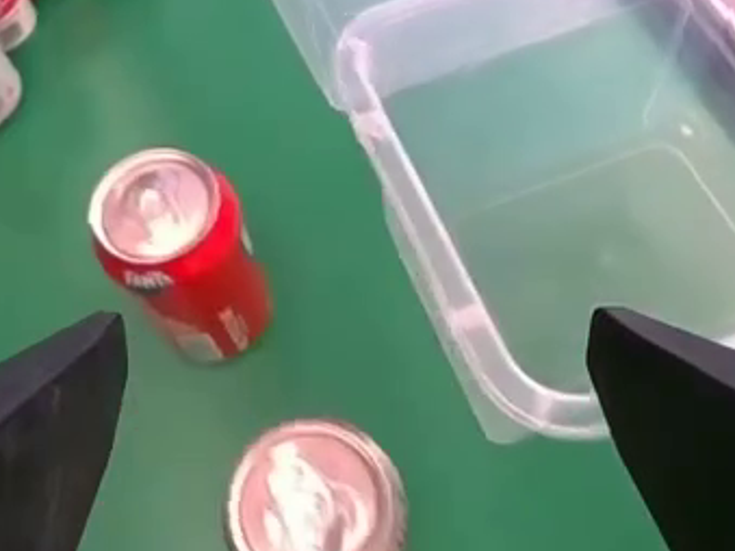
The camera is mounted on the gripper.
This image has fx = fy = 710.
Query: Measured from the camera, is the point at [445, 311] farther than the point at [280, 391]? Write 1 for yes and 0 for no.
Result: 0
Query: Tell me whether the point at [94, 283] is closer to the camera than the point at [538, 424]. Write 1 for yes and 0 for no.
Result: 0
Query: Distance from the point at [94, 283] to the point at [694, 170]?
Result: 14.2 in
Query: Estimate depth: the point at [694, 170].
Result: 16.8 in
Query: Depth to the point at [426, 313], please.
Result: 15.5 in
